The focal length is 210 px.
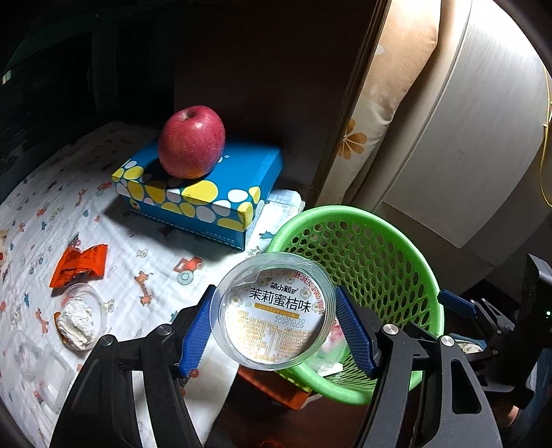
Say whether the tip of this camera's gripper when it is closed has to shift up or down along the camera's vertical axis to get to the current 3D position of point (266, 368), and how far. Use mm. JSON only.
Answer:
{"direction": "down", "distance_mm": 42}

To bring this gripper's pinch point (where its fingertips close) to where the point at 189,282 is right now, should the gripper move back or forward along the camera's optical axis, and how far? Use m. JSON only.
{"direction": "forward", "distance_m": 0.119}

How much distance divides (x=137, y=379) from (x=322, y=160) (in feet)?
1.312

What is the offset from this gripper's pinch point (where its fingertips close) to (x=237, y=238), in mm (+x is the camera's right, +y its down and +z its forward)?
(-48, -30, 139)

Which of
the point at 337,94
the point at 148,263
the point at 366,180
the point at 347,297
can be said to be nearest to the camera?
the point at 347,297

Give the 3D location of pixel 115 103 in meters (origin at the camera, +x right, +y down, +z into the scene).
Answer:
(-0.569, -0.466, 0.479)

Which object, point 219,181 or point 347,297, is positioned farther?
point 219,181

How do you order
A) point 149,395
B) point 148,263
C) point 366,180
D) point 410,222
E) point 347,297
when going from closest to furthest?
point 149,395 < point 347,297 < point 148,263 < point 410,222 < point 366,180

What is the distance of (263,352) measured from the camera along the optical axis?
0.107 m

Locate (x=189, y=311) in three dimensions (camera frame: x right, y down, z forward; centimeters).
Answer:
(-4.0, 3.5, 8.7)

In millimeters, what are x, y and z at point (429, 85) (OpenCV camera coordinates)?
(400, -388, 337)

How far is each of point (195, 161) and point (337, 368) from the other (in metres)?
0.400

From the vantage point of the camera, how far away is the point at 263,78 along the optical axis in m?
0.248

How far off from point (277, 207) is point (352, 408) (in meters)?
0.851

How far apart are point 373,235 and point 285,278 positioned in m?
0.265

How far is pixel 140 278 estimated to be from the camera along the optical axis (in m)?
0.239

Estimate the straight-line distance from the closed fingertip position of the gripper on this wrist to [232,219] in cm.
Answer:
12.2

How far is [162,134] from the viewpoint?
19.7cm

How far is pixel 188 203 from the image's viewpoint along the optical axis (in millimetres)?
232

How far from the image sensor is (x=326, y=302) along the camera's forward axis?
110mm

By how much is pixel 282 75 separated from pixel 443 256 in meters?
0.762

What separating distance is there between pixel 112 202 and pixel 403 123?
30.29 inches

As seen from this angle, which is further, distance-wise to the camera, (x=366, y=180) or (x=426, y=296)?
(x=366, y=180)

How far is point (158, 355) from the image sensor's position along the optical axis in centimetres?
5.6

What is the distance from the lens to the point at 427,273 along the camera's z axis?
10.45 inches

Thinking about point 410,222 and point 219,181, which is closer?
point 219,181

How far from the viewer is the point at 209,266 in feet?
0.881
